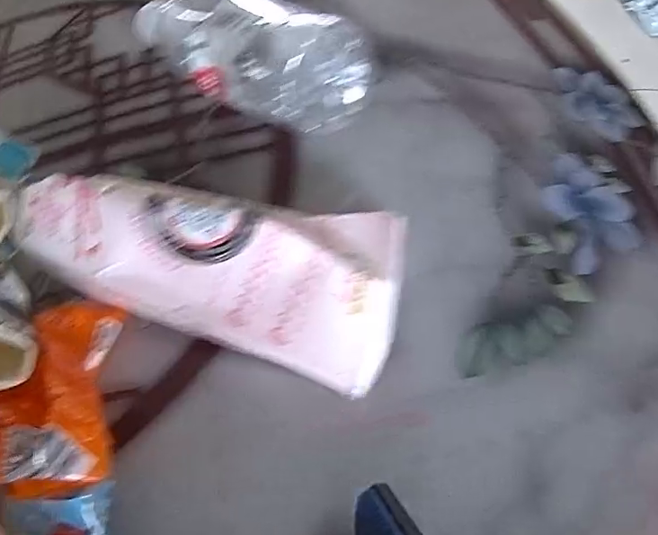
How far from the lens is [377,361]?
21.0 cm

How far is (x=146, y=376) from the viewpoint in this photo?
0.735 ft

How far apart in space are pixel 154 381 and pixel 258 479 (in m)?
0.062

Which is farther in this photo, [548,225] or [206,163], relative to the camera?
[206,163]

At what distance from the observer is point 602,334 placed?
232 millimetres

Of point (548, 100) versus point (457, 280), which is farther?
point (548, 100)

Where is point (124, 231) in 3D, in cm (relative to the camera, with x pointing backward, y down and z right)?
(-19.6, -1.4, -7.5)

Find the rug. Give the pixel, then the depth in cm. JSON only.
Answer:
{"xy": [583, 411], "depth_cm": 21.4}

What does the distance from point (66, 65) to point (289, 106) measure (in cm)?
20.6

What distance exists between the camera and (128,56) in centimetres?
35.1

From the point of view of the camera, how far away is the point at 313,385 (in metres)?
0.221

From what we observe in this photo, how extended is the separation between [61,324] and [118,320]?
2.6 cm

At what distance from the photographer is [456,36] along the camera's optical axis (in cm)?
34.6

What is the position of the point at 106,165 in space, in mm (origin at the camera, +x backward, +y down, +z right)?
(-292, -60, -122)

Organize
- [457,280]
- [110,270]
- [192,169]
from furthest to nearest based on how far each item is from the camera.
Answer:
[192,169] → [457,280] → [110,270]

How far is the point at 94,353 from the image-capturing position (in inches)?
8.23

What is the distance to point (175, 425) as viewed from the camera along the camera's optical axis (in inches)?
8.35

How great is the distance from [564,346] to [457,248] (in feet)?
0.218
